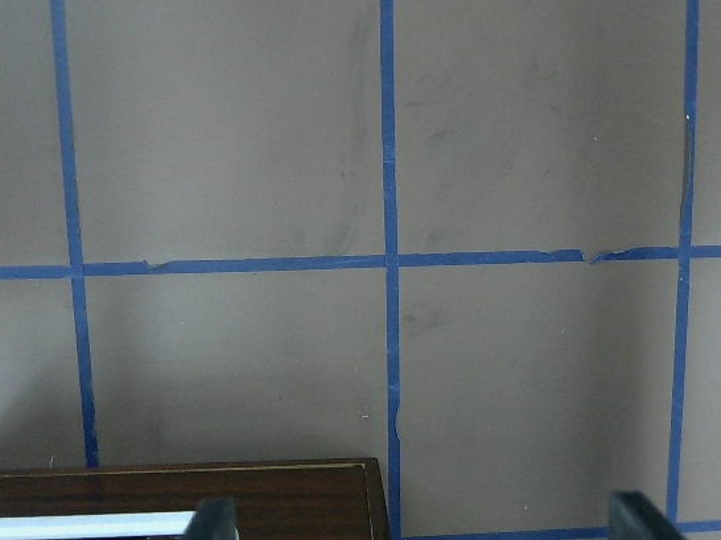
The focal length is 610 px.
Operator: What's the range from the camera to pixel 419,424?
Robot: Pixel 419,424 sits about 50.2 cm away.
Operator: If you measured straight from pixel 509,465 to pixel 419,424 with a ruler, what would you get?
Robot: About 8.5 cm, straight-line.
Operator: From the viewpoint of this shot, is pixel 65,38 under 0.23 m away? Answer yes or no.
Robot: No
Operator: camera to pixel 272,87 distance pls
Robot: Roughly 47.0 cm.
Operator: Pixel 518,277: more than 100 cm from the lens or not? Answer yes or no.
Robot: No
